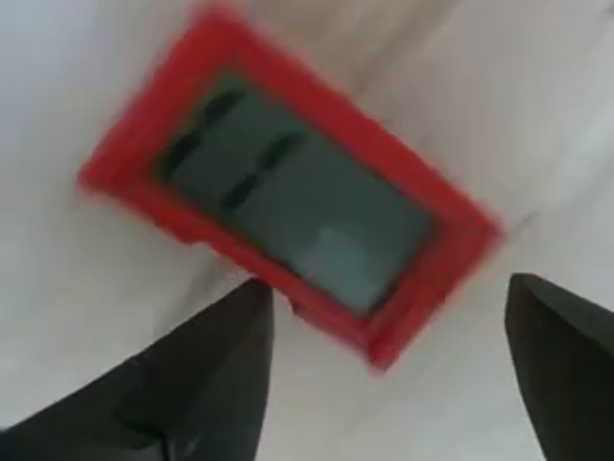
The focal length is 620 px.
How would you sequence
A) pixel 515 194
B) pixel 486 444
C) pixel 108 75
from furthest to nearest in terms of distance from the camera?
pixel 486 444 → pixel 515 194 → pixel 108 75

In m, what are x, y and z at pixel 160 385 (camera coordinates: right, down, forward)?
(-0.016, 0.016, 0.068)

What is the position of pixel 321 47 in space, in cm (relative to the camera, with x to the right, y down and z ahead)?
(0.3, -3.1, 10.3)

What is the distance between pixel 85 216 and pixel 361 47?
5.5cm

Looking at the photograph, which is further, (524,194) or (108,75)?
(524,194)

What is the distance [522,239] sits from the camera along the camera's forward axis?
0.123m

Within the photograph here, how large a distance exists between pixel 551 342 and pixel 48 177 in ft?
0.269

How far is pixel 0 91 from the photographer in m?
0.097

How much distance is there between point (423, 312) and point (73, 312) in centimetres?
6.4

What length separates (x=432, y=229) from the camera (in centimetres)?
11.5

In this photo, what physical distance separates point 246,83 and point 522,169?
0.056 meters

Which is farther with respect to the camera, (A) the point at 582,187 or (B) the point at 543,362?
(A) the point at 582,187

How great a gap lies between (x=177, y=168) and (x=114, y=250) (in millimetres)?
19

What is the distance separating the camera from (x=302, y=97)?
0.336ft

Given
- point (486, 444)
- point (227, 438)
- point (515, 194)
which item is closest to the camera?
point (227, 438)

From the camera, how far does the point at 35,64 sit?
0.316 feet

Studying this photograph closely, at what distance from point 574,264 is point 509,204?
0.071ft

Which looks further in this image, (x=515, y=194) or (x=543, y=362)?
(x=515, y=194)

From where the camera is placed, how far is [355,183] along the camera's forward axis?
10.9 cm

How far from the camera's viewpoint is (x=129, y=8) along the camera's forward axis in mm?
96

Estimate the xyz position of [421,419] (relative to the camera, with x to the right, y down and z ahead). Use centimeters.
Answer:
(2.5, 4.0, 13.4)

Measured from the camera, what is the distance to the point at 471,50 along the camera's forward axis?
0.107 m

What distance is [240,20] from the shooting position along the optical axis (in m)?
0.099
